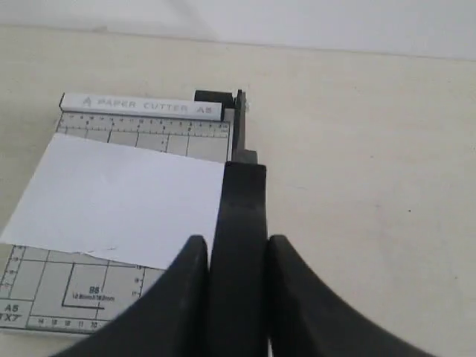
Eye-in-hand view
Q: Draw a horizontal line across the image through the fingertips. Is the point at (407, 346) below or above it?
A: Below.
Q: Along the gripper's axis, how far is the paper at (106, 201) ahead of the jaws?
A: Roughly 19.5 cm.
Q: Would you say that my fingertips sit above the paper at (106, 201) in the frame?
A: No.
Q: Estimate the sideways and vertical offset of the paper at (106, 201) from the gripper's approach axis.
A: 11.3 cm left, 7.4 cm down.
